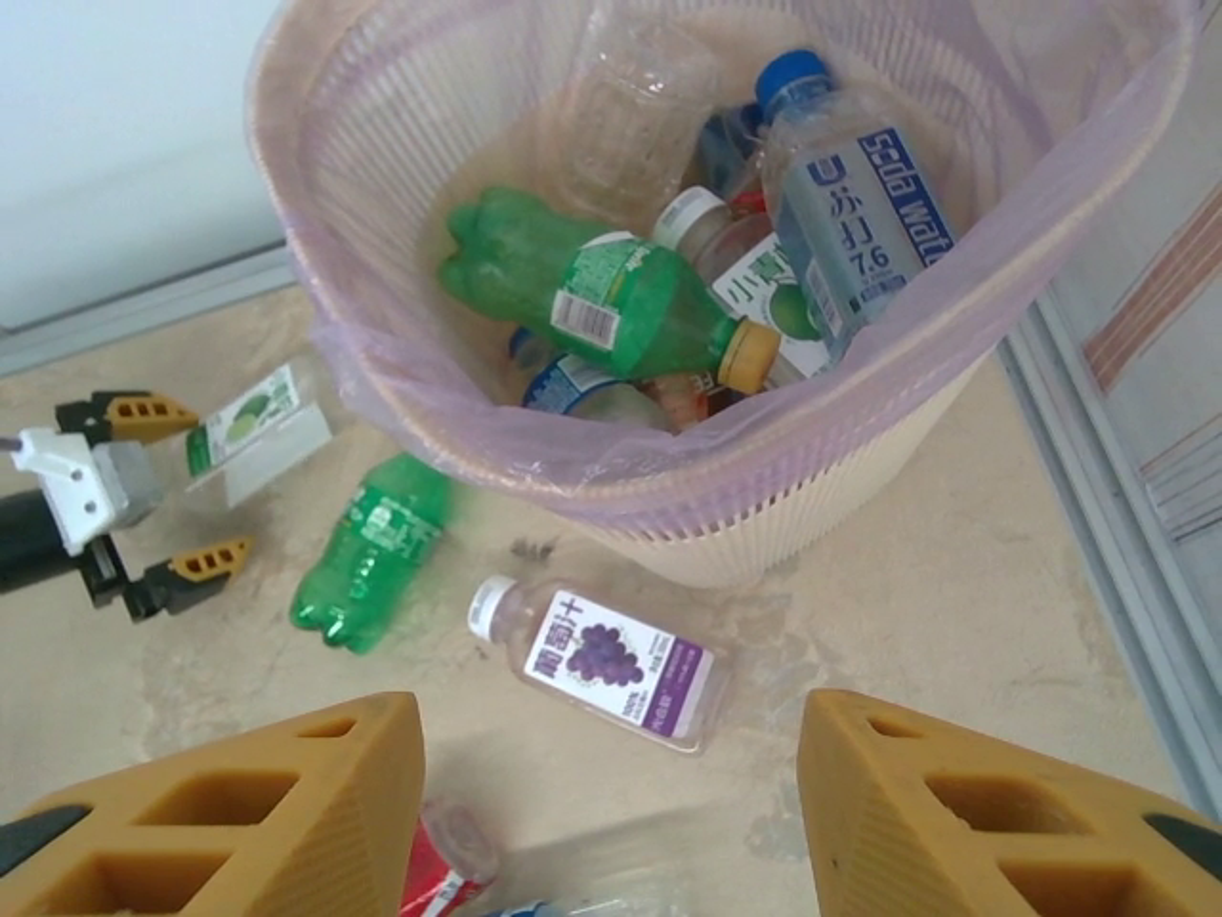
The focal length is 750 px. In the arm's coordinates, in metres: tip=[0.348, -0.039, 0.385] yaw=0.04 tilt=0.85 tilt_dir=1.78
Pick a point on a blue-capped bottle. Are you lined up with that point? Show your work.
Blue-capped bottle: pixel (854, 211)
Spot straight below the gripper: (744, 739)
Offset right in the picture ≈ 0.065 m
Offset up in the picture ≈ 0.196 m
Picture right, in the arm's axes = (cos(yaw), sin(yaw)) = (cos(0.04), sin(0.04)) = (0.999, 0.040)
Picture up, in the arm's axes = (-sin(yaw), cos(yaw)) = (-0.040, 0.999)
Move = offset right × picture right + offset up × picture up = 0.065 × (0.999, 0.040) + 0.196 × (-0.040, 0.999) = (0.057, 0.198) m
Target = tip + move = (0.348, -0.039) + (0.057, 0.198) = (0.405, 0.159) m
Distance to move = √(0.057² + 0.198²) = 0.206 m
Lined up (within 0.02 m)? 0.206 ≥ 0.02, so no
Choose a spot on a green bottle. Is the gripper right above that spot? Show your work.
Green bottle: pixel (617, 300)
Spot straight below the gripper: (744, 739)
Offset right in the picture ≈ -0.033 m
Offset up in the picture ≈ 0.172 m
Picture right, in the arm's axes = (cos(yaw), sin(yaw)) = (cos(0.04), sin(0.04)) = (0.999, 0.040)
Picture up, in the arm's axes = (-sin(yaw), cos(yaw)) = (-0.040, 0.999)
Move = offset right × picture right + offset up × picture up = -0.033 × (0.999, 0.040) + 0.172 × (-0.040, 0.999) = (-0.040, 0.171) m
Target = tip + move = (0.348, -0.039) + (-0.040, 0.171) = (0.308, 0.132) m
Distance to move = √((-0.040)² + 0.171²) = 0.176 m
Lined up (within 0.02 m)? 0.176 ≥ 0.02, so no
